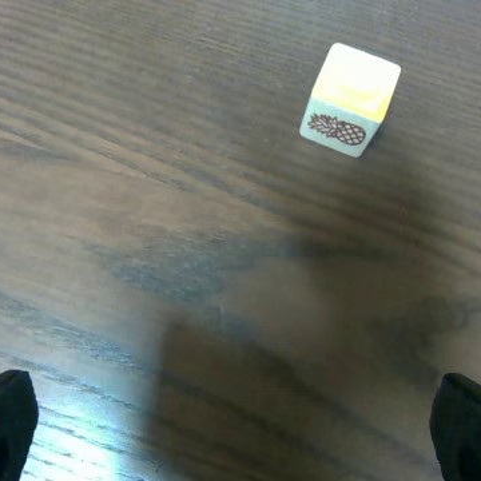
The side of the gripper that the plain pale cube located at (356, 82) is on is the right.
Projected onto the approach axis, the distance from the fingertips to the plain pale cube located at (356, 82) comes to 11 centimetres.
